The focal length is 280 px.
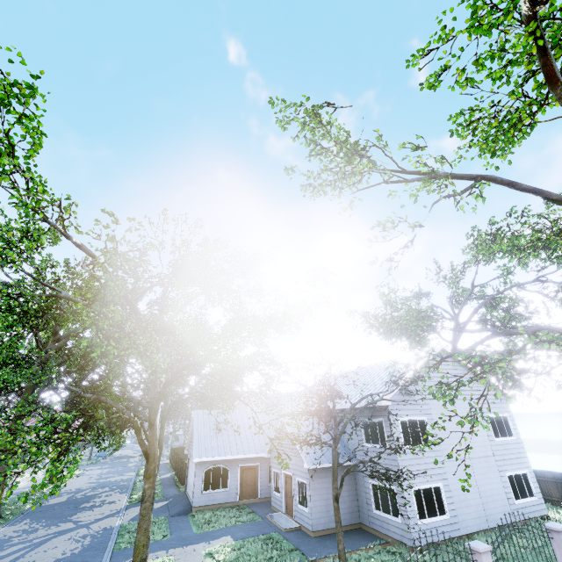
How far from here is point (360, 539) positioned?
1395 cm

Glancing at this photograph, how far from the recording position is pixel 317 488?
15398 mm

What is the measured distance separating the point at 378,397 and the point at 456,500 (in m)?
5.99

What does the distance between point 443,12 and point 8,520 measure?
35333 mm

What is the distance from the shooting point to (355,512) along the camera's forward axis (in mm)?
15609

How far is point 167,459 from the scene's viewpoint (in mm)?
50906

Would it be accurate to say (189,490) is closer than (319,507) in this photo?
No

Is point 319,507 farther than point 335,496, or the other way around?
point 319,507

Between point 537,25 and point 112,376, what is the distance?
27.1 meters

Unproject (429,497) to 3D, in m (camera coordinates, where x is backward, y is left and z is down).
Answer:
(-13.68, -7.25, 10.54)

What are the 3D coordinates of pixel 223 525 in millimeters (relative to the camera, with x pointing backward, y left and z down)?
(-16406, 3358, 14279)

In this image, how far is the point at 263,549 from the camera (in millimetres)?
13094

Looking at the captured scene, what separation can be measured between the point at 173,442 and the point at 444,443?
233ft

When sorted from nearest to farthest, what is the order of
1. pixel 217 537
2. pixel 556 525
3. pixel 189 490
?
pixel 556 525 < pixel 217 537 < pixel 189 490

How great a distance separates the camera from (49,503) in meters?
23.8

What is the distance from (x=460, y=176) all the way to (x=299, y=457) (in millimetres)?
16551

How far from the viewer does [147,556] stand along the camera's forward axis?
10594 millimetres

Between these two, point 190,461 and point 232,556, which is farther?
point 190,461

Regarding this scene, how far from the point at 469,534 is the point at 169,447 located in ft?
256

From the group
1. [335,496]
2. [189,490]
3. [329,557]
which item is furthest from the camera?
[189,490]

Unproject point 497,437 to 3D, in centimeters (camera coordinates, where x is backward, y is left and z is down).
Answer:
(-1689, -1301, 942)

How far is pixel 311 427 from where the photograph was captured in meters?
18.7

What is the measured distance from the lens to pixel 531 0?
540cm
